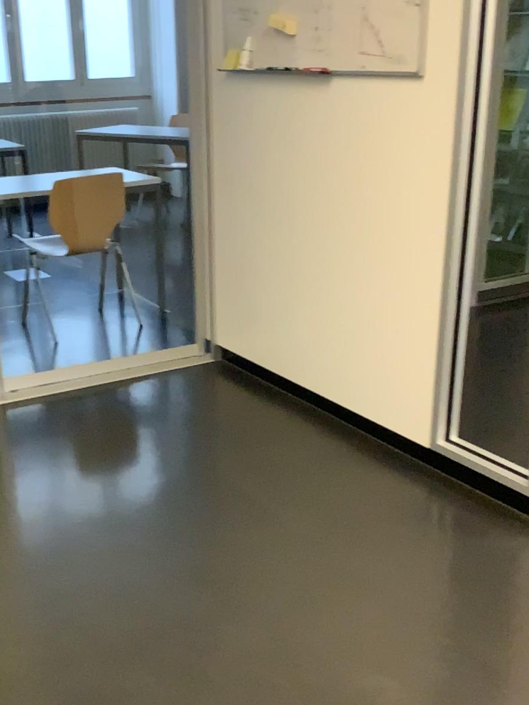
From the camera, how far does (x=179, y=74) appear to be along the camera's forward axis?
4328 millimetres

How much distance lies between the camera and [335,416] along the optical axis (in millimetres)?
3814

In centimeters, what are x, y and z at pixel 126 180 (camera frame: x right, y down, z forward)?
(-71, -88, 492)

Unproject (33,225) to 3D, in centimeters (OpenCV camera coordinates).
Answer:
(-122, -67, 497)

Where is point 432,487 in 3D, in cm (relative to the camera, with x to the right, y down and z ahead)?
(57, 46, 322)

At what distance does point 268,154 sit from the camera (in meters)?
3.91

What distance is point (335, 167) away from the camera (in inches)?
139

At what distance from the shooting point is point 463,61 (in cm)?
297

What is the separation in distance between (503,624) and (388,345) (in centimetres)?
125

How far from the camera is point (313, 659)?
7.52 ft

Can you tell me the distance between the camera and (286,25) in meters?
3.61

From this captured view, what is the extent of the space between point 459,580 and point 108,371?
2.12 m

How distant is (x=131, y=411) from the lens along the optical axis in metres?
3.89

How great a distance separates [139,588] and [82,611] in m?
0.18

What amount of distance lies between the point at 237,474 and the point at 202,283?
135cm

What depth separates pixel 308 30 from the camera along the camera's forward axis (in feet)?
11.5

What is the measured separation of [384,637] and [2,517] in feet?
4.31
